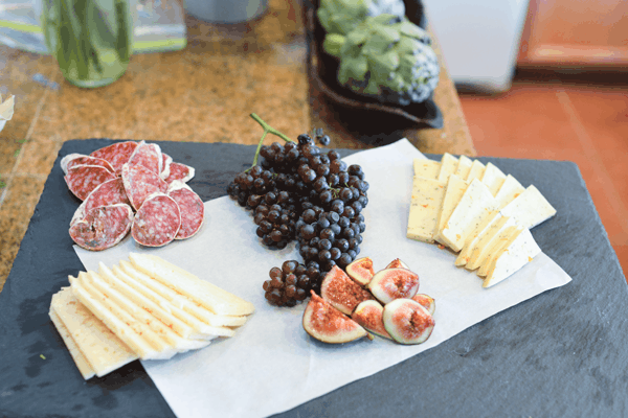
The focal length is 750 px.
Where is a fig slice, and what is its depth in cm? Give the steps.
Location: (330, 323)
Endpoints: (306, 309), (372, 338)
Size in the image = √((372 − 306)² + (338 − 309)²) = 72 px
True size ≈ 4.8 cm
Depth = focal length × true size / size in the image = 750 × 4.8 / 72 = 50.0 cm
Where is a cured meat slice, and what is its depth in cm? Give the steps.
Location: (103, 227)
Endpoints: (73, 240), (132, 212)
Size in the image = √((132 − 73)² + (240 − 212)²) = 65 px
True size ≈ 4.8 cm
Depth = focal length × true size / size in the image = 750 × 4.8 / 65 = 55.4 cm
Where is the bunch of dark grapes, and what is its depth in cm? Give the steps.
Location: (305, 211)
Endpoints: (298, 136), (307, 295)
Size in the image = √((307 − 298)² + (295 − 136)²) = 159 px
True size ≈ 12.0 cm
Depth = focal length × true size / size in the image = 750 × 12.0 / 159 = 56.6 cm
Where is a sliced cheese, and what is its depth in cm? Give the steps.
Location: (191, 285)
Endpoints: (129, 255), (249, 314)
Size in the image = √((249 − 129)² + (314 − 255)²) = 134 px
True size ≈ 9.3 cm
Depth = focal length × true size / size in the image = 750 × 9.3 / 134 = 52.1 cm
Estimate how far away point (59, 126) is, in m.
0.74
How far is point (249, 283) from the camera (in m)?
0.54
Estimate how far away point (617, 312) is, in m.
0.55
